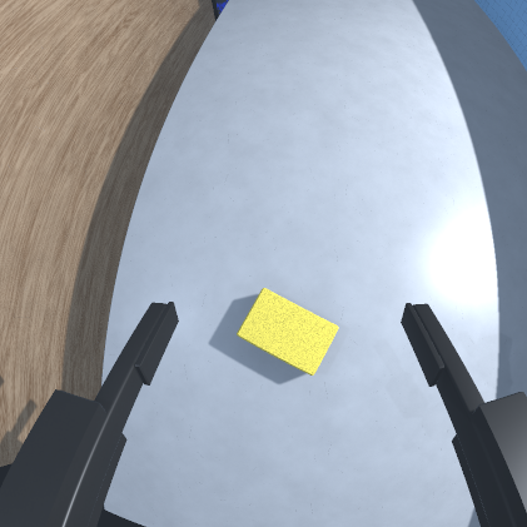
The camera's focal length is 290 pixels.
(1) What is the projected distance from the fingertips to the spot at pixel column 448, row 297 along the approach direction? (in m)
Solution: 0.227 metres
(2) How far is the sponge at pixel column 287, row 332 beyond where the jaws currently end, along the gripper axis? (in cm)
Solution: 17.2 centimetres
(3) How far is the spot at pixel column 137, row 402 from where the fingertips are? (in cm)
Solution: 37.5 centimetres
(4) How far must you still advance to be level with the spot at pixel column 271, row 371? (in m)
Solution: 0.162 metres
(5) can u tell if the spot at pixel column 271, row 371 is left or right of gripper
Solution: Left
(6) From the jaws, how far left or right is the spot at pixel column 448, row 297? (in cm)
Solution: 24.1 centimetres to the right
